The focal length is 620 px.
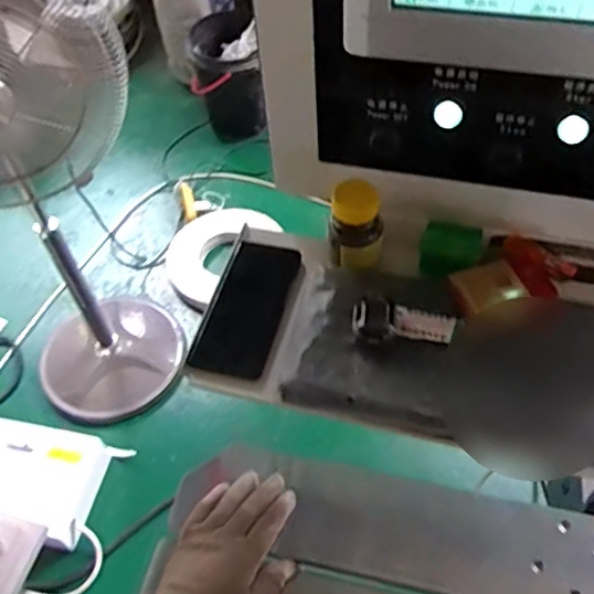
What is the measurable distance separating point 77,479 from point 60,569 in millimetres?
222

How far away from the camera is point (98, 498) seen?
168.5 cm

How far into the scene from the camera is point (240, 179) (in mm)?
2327

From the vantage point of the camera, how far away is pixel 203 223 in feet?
7.135

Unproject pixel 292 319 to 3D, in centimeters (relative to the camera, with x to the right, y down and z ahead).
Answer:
(-0.5, 2.3, 63.5)

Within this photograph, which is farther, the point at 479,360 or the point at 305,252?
the point at 305,252

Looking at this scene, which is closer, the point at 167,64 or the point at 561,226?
the point at 561,226

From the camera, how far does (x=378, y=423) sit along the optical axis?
0.548 m

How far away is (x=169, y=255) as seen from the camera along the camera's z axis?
2.137 metres

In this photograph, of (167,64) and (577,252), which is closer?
(577,252)

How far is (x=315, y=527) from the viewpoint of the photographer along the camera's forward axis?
677 millimetres

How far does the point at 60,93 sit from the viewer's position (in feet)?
3.483

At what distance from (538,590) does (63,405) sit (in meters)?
1.503

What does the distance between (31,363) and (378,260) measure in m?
1.506

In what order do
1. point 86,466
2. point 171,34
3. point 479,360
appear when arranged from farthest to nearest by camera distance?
point 171,34
point 86,466
point 479,360

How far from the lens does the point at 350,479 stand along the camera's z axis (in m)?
0.712

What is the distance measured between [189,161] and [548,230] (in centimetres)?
197.6

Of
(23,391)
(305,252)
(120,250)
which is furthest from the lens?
(120,250)

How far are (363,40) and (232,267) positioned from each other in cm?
27.9

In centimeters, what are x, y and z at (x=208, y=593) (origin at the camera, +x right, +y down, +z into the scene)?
(-8.5, 28.2, 59.0)

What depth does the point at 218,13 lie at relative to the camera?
7.409ft

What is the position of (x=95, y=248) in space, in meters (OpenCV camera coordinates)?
(-0.740, -0.176, 2.275)

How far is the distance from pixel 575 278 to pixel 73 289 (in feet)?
5.450
